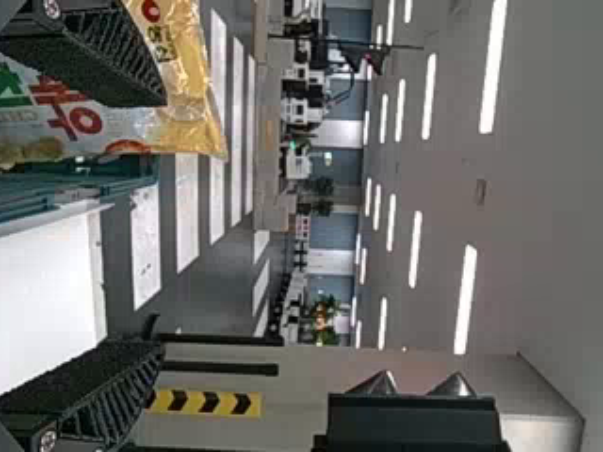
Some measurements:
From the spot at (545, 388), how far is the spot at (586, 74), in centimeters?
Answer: About 203.0 centimeters, straight-line.
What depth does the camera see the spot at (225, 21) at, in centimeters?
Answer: Maybe 422.9 centimeters.
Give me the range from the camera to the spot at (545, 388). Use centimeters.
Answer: About 259.3 centimeters from the camera.
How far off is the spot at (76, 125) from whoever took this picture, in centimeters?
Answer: 39.1 centimeters, roughly.
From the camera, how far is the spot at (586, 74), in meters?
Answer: The spot at (586, 74) sits about 2.443 meters away.
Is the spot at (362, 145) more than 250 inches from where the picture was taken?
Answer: Yes
